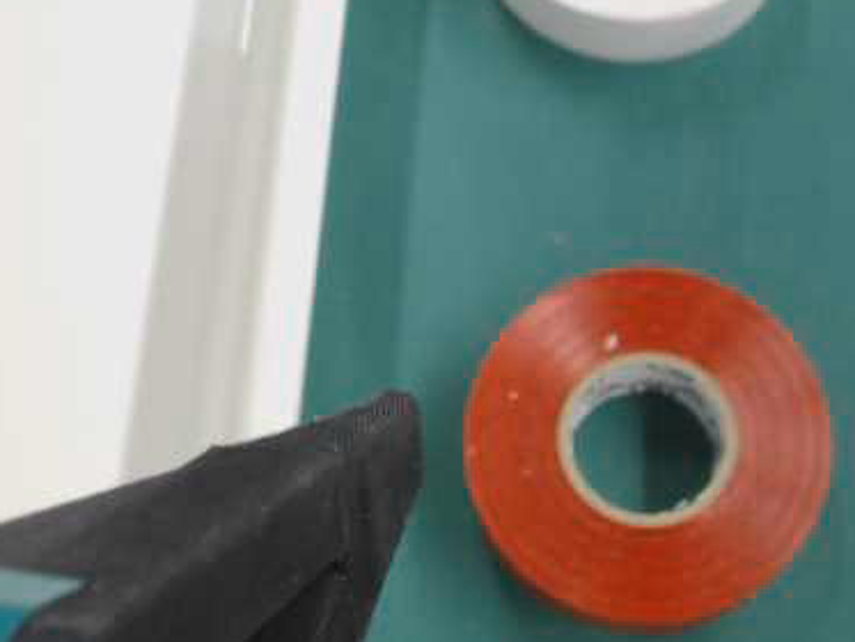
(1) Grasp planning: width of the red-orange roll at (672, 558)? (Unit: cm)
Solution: 7.5 cm.
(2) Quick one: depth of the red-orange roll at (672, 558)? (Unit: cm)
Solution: 28.7 cm.
